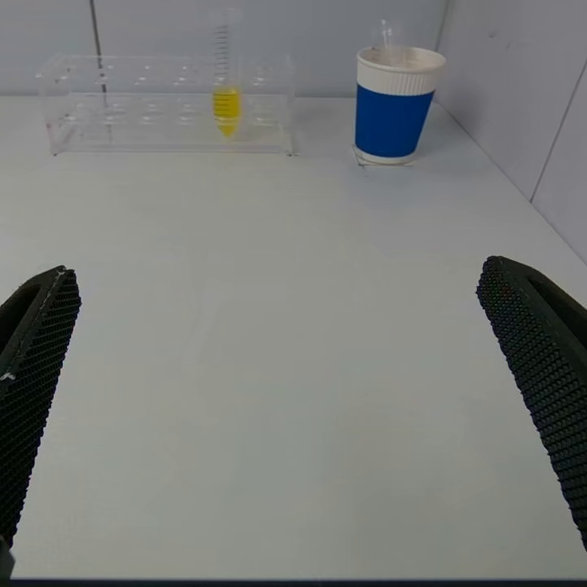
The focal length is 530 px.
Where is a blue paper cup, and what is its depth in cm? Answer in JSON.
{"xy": [395, 86], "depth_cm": 44.9}
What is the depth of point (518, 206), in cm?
44.3
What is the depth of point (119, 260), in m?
0.38
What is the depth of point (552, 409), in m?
0.09
